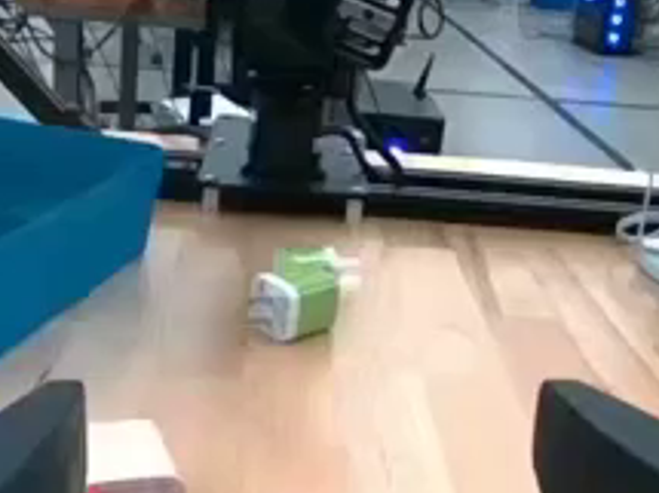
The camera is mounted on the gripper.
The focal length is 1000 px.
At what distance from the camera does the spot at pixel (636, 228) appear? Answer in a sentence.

Its depth is about 769 millimeters.

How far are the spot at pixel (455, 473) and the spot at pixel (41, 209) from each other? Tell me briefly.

375 millimeters

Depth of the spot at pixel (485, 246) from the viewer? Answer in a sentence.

The camera is 729 millimeters from the spot at pixel (485, 246).

